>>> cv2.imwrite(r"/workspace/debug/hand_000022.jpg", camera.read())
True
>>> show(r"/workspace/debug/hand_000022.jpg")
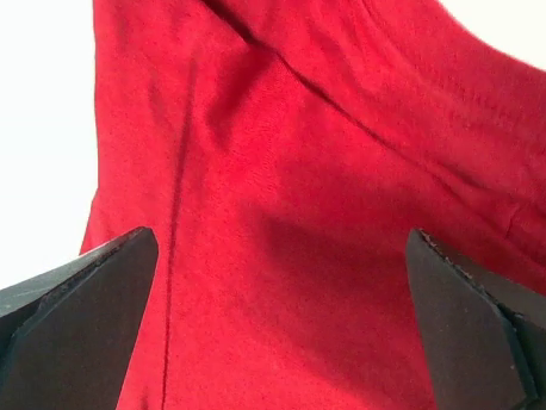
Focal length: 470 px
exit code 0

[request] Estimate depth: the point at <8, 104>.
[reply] 31.0 cm
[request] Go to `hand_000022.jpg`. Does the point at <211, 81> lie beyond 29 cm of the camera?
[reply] no
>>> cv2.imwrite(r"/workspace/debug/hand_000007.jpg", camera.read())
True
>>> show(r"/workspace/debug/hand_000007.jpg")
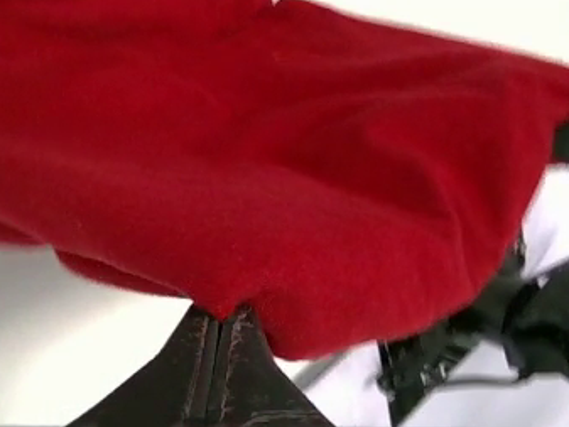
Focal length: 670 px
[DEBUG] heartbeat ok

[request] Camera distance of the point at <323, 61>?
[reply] 29.6 cm
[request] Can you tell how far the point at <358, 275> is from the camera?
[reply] 16.9 cm
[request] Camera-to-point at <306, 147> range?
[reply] 24.3 cm
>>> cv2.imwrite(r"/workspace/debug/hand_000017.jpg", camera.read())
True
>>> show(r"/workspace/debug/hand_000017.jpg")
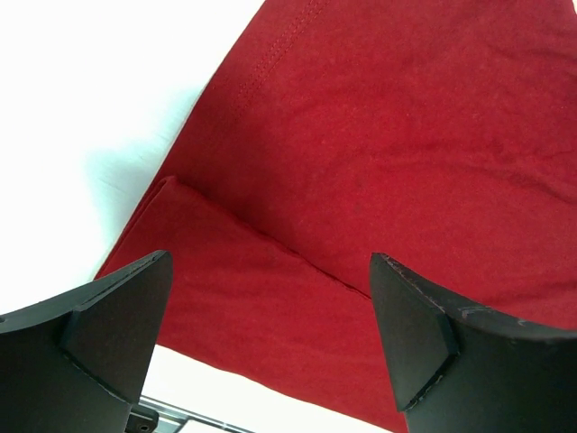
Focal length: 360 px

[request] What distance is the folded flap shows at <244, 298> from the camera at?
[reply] 27.9 cm
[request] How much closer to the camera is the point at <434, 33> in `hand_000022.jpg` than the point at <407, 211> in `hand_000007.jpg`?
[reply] 6.6 cm
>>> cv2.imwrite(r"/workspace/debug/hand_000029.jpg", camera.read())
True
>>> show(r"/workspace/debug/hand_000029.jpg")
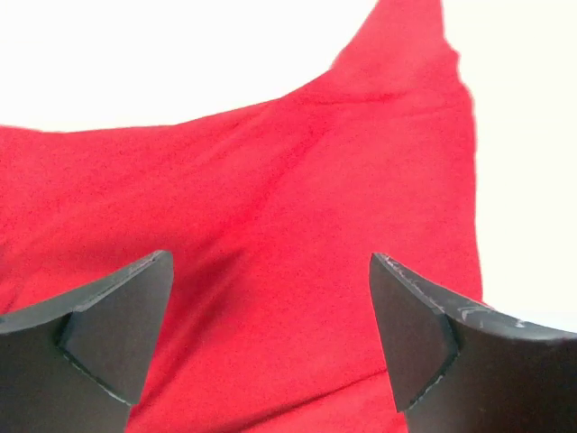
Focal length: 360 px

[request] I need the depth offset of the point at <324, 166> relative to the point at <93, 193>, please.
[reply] 6.7 cm
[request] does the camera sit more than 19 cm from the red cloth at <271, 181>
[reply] yes
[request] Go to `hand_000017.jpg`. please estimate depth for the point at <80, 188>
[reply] 22.5 cm
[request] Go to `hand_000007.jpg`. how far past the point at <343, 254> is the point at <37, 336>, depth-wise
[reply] 16.6 cm
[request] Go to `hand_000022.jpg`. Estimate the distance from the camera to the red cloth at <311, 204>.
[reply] 16.6 cm
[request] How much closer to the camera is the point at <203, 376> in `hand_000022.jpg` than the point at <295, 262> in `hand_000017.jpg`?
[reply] 5.0 cm
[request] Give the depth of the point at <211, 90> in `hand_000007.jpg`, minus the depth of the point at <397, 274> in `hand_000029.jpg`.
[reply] 18.8 cm
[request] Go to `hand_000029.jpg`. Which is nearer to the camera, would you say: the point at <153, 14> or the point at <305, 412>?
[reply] the point at <153, 14>
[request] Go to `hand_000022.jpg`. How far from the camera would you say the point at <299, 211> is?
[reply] 16.8 cm
